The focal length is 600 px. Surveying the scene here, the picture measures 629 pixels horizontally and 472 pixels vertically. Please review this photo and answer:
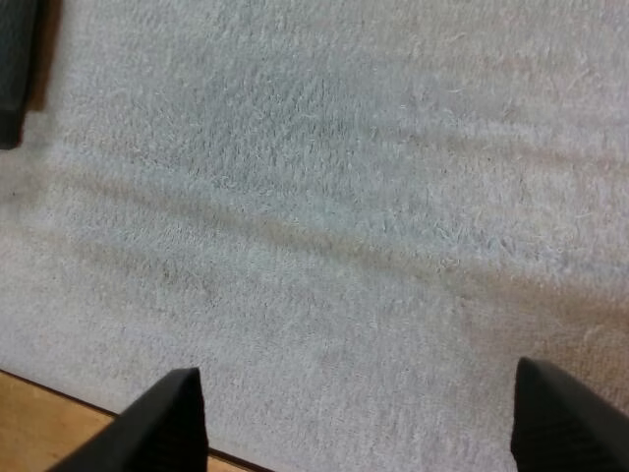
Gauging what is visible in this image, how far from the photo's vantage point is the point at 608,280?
0.945 ft

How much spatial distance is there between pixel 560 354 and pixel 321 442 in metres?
0.141

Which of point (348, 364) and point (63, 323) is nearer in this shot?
point (348, 364)

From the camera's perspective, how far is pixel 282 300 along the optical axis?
36.3 centimetres

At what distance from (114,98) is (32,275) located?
0.147m

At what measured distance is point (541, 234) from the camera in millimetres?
302

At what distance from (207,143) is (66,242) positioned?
0.138 meters

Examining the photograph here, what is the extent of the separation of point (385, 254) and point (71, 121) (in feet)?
0.875

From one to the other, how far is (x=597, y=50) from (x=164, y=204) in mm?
274

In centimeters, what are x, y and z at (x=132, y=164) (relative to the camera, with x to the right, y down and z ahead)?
(-13.3, -5.7, 42.1)

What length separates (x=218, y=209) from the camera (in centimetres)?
38.7

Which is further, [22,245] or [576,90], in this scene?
[22,245]

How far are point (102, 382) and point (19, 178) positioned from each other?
6.92 inches

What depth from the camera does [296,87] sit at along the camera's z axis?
367 millimetres

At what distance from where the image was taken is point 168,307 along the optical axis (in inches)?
15.69

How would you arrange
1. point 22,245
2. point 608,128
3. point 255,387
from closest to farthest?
point 608,128 → point 255,387 → point 22,245

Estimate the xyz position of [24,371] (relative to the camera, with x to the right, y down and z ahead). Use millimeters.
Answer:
(-221, 94, 449)

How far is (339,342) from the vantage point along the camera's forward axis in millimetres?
345

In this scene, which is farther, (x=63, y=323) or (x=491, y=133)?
(x=63, y=323)

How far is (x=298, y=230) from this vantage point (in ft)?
1.184

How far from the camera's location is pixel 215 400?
14.84 inches

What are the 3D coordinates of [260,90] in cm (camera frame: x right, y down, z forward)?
(-3.8, -9.7, 37.8)

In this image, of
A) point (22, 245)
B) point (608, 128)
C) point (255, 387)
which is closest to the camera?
point (608, 128)
